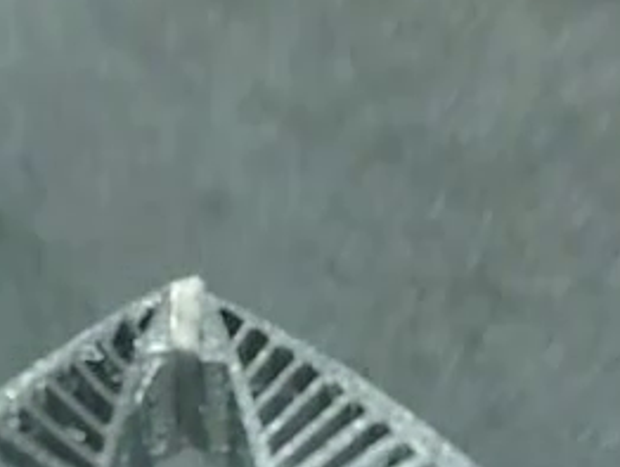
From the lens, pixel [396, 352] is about 16.9 cm away.
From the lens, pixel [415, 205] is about 17.4 cm away.
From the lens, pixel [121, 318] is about 12.4 cm away.
